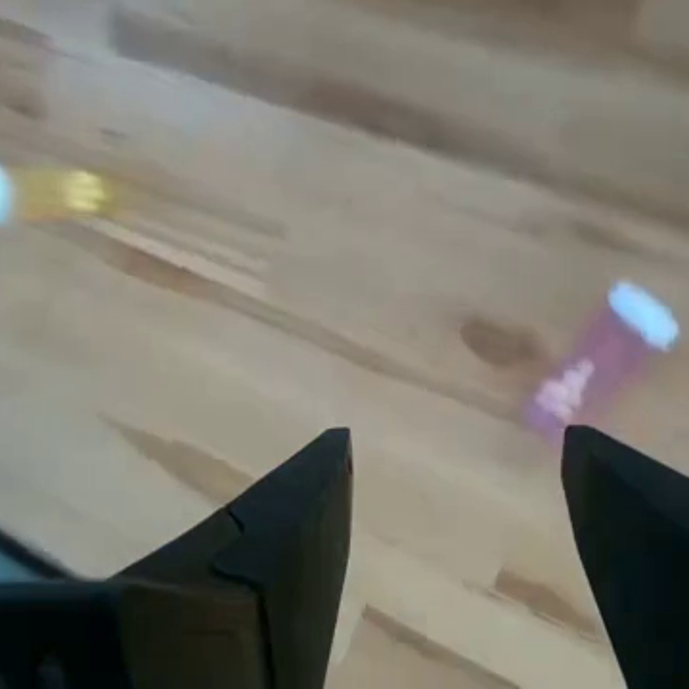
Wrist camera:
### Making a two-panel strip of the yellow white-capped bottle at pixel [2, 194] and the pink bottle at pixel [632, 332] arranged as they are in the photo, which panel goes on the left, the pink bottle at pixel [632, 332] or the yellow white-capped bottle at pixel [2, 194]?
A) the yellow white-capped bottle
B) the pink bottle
A

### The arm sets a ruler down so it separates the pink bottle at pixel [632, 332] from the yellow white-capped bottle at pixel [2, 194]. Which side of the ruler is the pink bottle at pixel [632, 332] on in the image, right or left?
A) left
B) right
B

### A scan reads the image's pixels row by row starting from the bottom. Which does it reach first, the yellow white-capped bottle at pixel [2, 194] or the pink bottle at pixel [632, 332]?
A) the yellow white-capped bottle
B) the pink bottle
B

